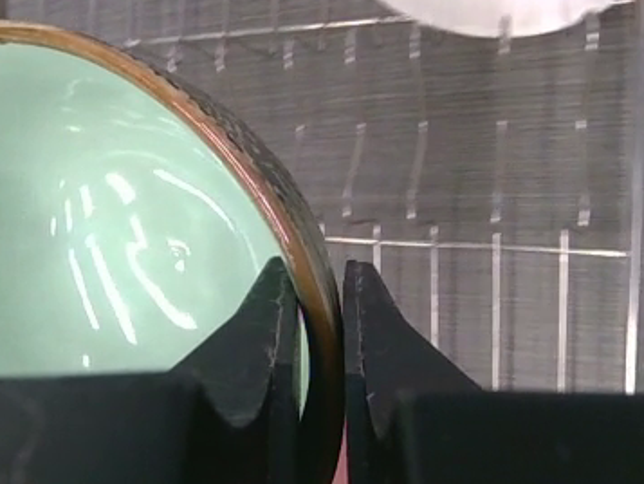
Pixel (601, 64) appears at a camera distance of 0.318 metres.
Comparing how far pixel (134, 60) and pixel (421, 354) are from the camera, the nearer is pixel (421, 354).
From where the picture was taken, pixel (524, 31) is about 0.297 metres away.
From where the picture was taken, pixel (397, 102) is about 0.365 metres away.
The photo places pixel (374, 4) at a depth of 0.366 metres.
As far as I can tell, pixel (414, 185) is 0.363 metres from the camera.
